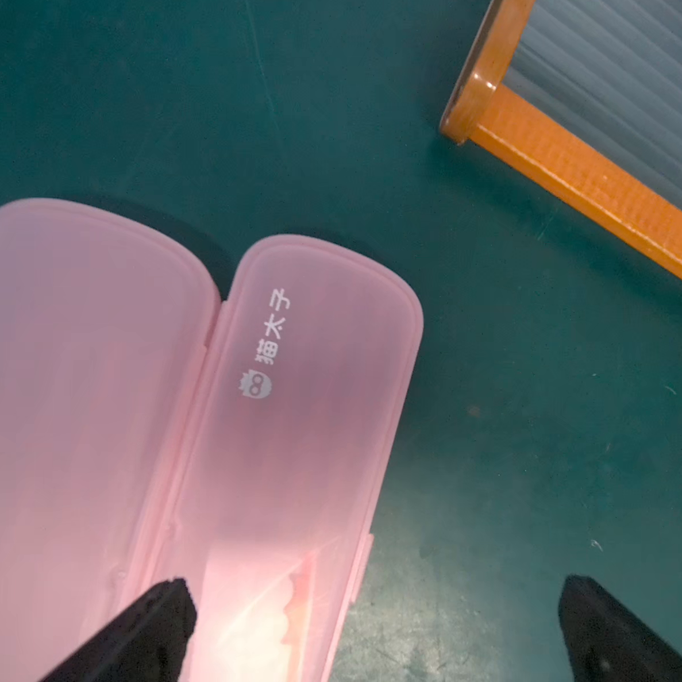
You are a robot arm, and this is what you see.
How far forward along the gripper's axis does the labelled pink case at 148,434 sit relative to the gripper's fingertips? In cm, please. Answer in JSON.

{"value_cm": 5.1}

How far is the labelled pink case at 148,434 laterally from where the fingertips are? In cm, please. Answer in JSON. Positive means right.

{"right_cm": -8.1}

